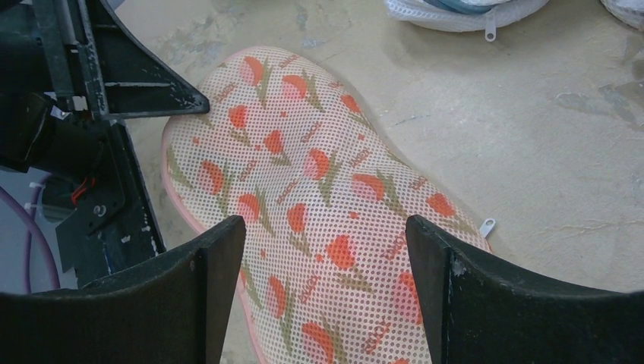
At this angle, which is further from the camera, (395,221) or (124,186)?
(124,186)

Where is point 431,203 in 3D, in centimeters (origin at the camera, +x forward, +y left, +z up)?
(22.2, -7.0, -1.2)

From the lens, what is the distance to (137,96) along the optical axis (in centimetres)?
24.6

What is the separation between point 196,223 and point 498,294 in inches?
9.99

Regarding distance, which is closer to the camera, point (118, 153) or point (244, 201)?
point (244, 201)

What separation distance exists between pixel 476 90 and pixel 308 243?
7.28 inches

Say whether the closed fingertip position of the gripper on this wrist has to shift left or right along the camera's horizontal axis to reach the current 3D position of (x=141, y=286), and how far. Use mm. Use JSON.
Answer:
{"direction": "left", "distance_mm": 39}

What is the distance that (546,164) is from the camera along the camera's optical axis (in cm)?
23.4

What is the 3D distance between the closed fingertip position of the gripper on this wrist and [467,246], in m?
0.065

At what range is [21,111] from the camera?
0.310 meters

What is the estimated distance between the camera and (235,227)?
0.132 m

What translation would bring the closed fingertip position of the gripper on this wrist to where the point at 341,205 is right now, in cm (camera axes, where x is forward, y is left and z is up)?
(7.7, -1.1, 0.2)

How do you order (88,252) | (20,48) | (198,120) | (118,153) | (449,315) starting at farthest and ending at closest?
(118,153) > (88,252) > (198,120) > (20,48) > (449,315)

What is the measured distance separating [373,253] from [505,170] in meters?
0.123

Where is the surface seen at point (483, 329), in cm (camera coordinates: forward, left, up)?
(7.6, -3.6, -3.4)

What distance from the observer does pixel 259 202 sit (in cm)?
26.4

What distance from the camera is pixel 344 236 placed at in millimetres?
215

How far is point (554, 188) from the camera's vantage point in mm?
228

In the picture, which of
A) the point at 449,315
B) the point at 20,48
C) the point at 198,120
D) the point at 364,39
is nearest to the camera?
the point at 449,315

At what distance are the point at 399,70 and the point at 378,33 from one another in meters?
0.049

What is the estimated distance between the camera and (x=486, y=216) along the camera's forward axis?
9.43 inches

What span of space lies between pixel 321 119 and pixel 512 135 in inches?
5.81

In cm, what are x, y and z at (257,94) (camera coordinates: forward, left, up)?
(29.1, 6.3, 8.2)

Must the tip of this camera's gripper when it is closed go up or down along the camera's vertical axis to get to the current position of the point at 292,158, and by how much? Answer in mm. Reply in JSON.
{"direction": "up", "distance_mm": 38}

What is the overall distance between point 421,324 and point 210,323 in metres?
0.125

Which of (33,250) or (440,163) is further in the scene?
(33,250)

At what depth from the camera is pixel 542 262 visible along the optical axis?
0.219 m
